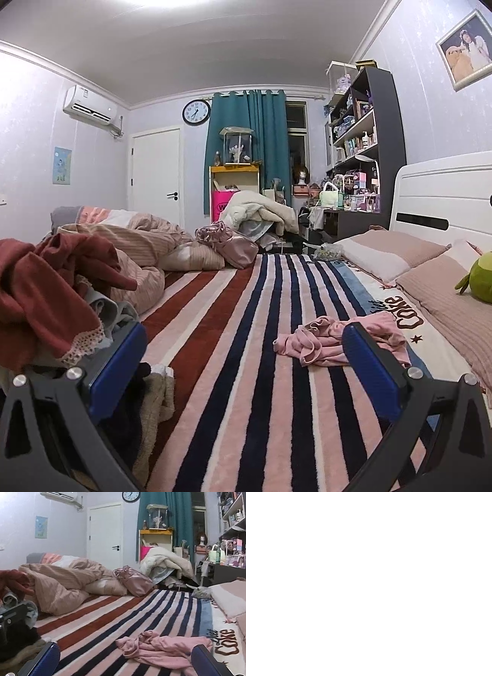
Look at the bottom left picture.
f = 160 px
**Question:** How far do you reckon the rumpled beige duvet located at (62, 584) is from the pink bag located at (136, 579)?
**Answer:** Straight line: 530 mm.

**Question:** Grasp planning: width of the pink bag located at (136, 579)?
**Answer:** Maybe 155 mm.

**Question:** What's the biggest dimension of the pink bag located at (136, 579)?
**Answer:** About 272 mm, I think.

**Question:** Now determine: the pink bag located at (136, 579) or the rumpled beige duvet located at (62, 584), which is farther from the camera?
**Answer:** The pink bag is further away.

